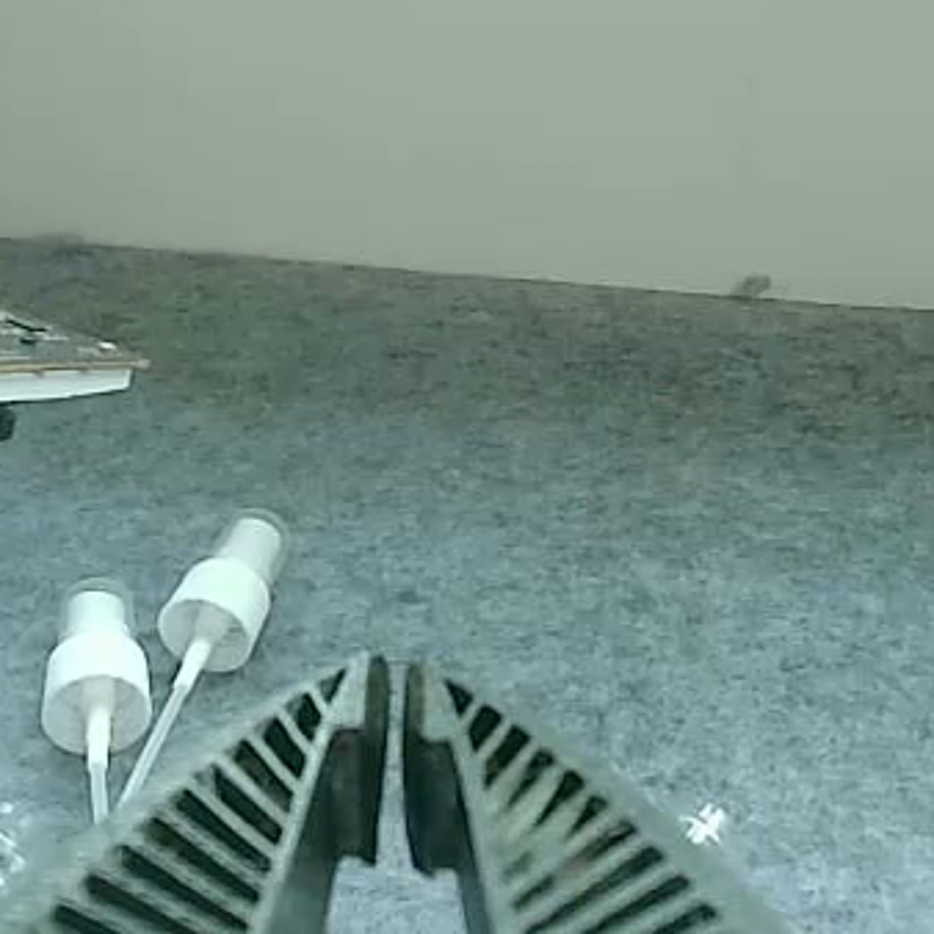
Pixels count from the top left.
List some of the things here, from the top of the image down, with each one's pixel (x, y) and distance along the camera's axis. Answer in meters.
1. white spray bottle cap: [222, 601], 0.291 m
2. white spray bottle cap: [95, 664], 0.270 m
3. thin white tube: [98, 722], 0.267 m

